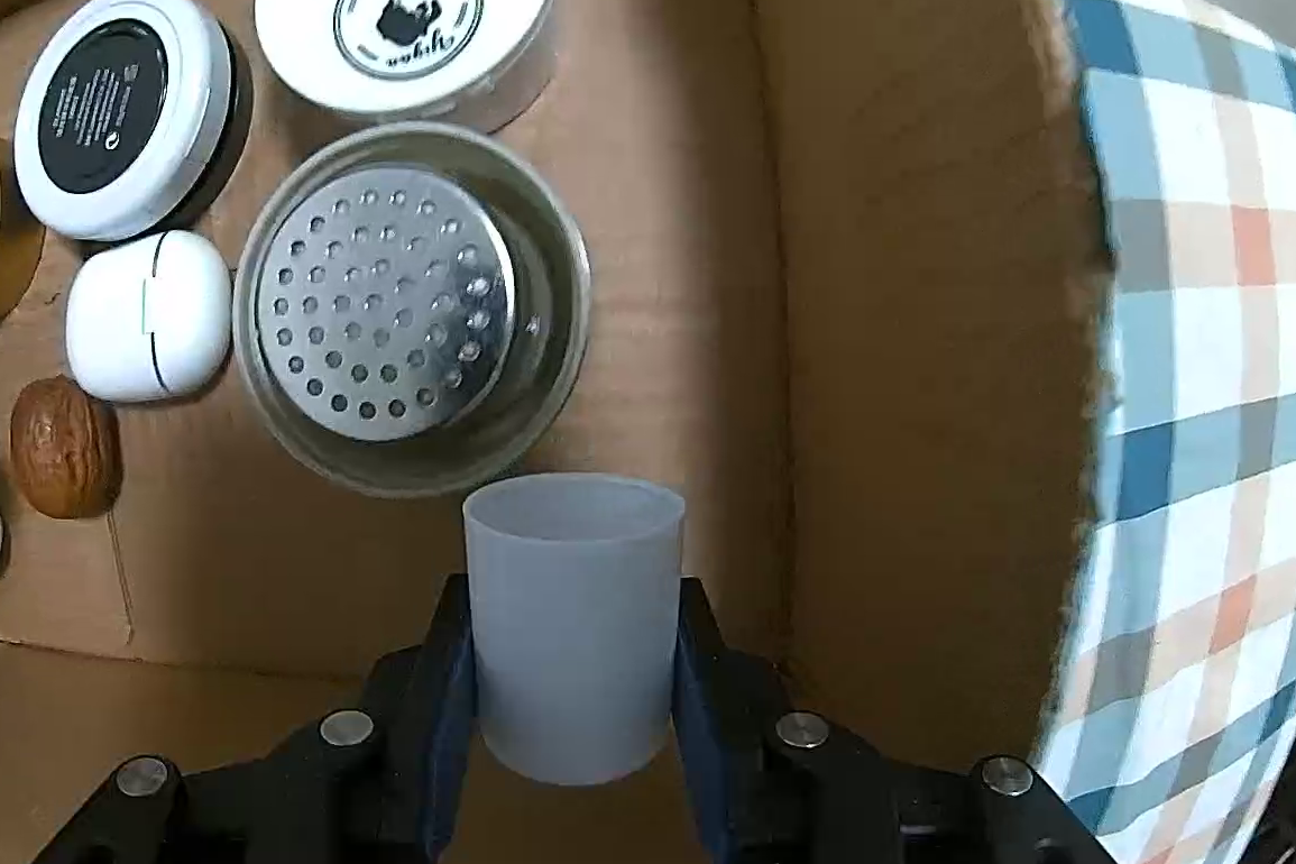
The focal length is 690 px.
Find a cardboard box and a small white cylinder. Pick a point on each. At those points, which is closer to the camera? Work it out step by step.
Cardboard box: at (803, 126), depth ≈ 13.0 cm
Small white cylinder: at (573, 557), depth ≈ 8.9 cm
Comparison: 8.9 < 13.0
Closer: small white cylinder
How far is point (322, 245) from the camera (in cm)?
10.2
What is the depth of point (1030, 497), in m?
0.070
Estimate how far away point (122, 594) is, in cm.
17.1
